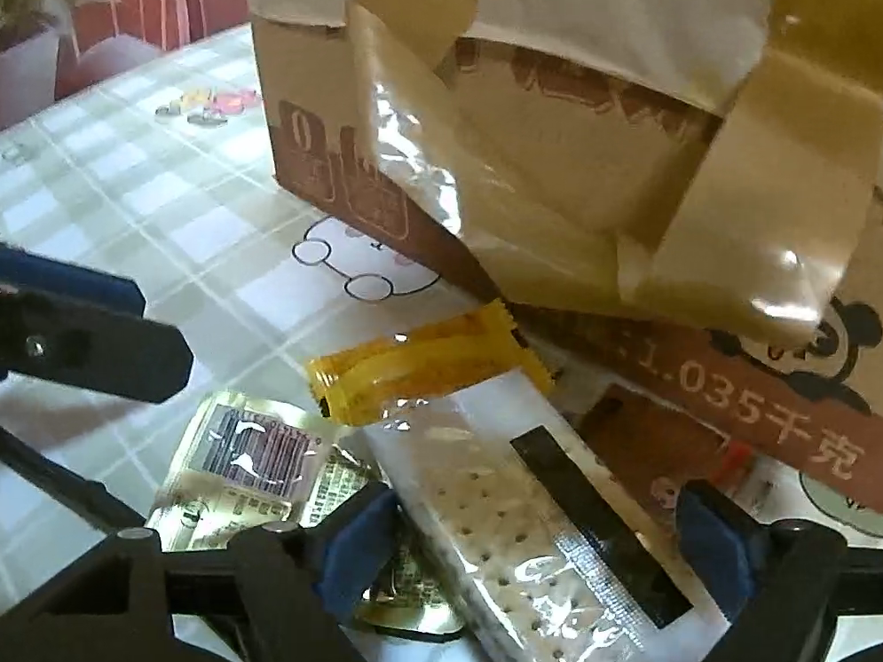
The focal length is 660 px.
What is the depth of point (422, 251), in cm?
23.8
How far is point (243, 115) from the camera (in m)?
0.359
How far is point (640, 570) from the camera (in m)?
0.123
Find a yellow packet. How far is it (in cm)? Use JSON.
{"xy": [358, 383], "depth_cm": 18.7}
